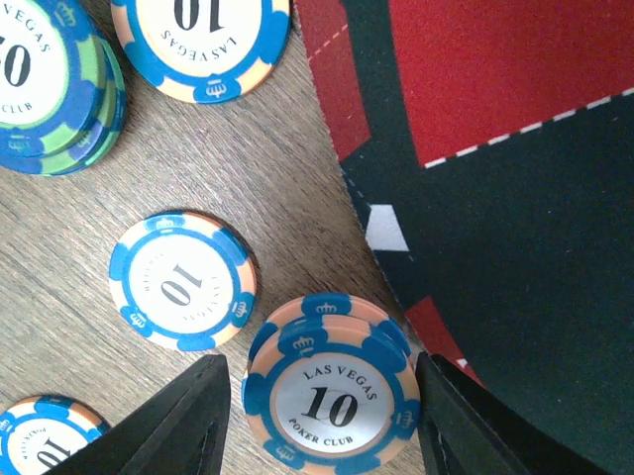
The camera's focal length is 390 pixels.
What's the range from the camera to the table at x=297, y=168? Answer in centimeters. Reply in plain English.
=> The depth of the table at x=297, y=168 is 9.6 cm.
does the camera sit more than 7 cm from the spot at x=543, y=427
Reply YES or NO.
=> YES
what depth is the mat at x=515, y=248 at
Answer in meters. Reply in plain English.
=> The z-distance from the camera to the mat at x=515, y=248 is 0.096 m.
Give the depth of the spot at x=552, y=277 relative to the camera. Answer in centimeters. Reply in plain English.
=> The spot at x=552, y=277 has a depth from the camera of 9.7 cm.
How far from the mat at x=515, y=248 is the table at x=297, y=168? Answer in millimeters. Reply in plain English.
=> Going straight from the table at x=297, y=168 to the mat at x=515, y=248 covers 58 mm.
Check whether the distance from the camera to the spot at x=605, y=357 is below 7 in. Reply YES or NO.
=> YES
